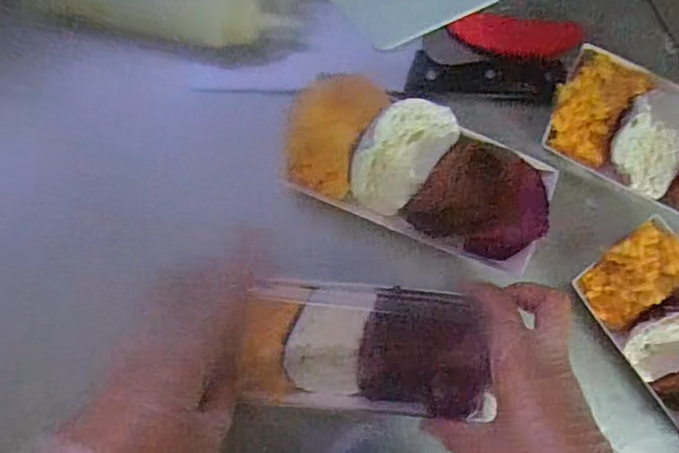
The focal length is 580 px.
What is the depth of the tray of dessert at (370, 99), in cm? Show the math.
Endpoints: (288, 136), (537, 241)
True span ≈ 19.2 cm
Apparent span = sqrt((537 - 288)^2 + (241 - 136)^2) = 270 px
Depth = focal length * true span / apparent span = 580 * 19.2 / 270 = 41.2 cm
